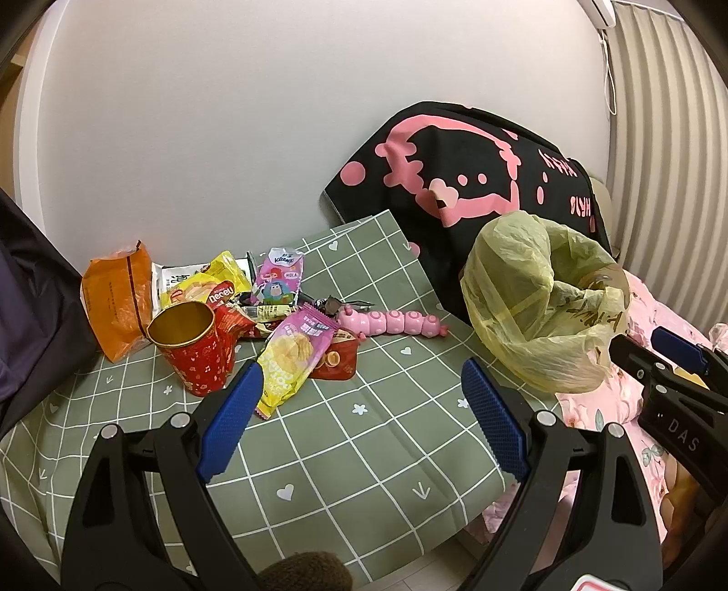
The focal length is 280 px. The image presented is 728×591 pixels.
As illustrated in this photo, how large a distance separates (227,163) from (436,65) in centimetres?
45.3

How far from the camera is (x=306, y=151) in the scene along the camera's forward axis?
400 mm

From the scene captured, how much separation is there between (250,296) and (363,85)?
15.48 inches

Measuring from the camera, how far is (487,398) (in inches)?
3.40

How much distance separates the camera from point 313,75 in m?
0.34

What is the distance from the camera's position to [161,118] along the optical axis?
26.4 centimetres

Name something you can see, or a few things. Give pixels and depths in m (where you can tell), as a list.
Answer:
- orange bag [118,300]
- open red cup [196,346]: 0.210 m
- yellow-and-pink chip packet [291,359]: 0.281 m
- purple tissue pack [278,282]: 0.372 m
- pink segmented caterpillar toy [396,323]: 0.351 m
- yellow wrapper [214,282]: 0.339 m

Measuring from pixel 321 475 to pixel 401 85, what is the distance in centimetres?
58.9

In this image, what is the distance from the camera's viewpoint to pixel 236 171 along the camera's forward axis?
0.36 m

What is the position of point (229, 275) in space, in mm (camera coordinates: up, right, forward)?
(22, -179, 351)

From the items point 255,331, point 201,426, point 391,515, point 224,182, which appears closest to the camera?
point 201,426

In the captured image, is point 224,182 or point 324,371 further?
point 224,182

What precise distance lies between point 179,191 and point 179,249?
90 millimetres

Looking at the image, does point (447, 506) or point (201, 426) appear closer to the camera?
point (201, 426)

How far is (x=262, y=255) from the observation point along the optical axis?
0.42 m

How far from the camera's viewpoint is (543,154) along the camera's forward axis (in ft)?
1.91

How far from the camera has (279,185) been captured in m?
0.41

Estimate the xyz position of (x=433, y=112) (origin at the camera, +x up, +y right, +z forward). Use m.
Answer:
(0.333, 0.136, 0.428)
